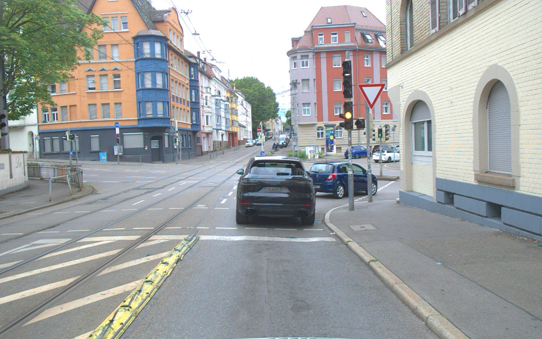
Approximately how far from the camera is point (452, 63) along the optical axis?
10.8 meters

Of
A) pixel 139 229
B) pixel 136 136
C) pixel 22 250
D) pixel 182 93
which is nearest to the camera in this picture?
pixel 22 250

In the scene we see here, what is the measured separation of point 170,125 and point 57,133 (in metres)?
14.6

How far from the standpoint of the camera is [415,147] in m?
14.4

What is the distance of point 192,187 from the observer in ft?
77.9

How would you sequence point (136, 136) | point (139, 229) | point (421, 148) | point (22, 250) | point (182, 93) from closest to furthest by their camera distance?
point (22, 250)
point (139, 229)
point (421, 148)
point (136, 136)
point (182, 93)

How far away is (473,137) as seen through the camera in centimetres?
988

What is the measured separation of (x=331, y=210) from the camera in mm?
14925

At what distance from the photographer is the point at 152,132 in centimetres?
5597

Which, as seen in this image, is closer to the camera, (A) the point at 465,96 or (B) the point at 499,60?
(B) the point at 499,60

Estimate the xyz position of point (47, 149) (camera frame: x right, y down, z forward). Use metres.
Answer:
(-28.37, -2.43, 59.09)

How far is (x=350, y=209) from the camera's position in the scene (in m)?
14.5

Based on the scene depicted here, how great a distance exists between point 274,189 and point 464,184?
4.28m

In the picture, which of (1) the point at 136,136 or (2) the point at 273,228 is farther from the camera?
(1) the point at 136,136

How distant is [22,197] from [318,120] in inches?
1997

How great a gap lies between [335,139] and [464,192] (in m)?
54.0

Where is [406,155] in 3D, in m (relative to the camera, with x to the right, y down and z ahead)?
(4.25, -0.41, 14.43)

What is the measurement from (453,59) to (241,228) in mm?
6200

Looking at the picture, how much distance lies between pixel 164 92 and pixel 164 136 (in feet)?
17.6

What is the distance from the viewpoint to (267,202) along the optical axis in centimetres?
1053

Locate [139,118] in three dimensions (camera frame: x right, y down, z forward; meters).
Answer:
(-15.72, -5.81, 55.50)

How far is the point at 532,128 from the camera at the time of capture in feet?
25.4

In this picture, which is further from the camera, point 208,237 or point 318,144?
point 318,144
